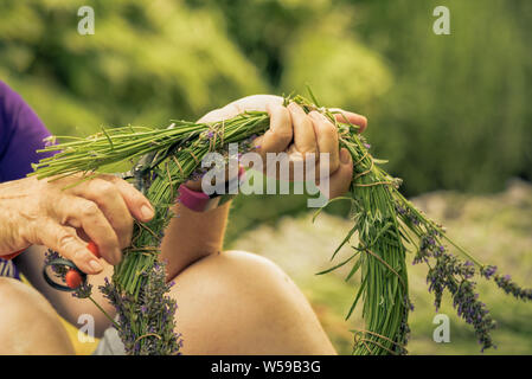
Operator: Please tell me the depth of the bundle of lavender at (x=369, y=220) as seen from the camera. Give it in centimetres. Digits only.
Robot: 81.5
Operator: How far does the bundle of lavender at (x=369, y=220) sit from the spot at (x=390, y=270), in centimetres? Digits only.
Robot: 4.9
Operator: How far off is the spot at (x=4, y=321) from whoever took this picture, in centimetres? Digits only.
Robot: 86.0
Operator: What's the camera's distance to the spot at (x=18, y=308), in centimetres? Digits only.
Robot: 88.4
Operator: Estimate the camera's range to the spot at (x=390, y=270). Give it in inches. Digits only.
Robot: 32.0
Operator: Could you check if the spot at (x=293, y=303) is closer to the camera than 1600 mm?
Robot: Yes.
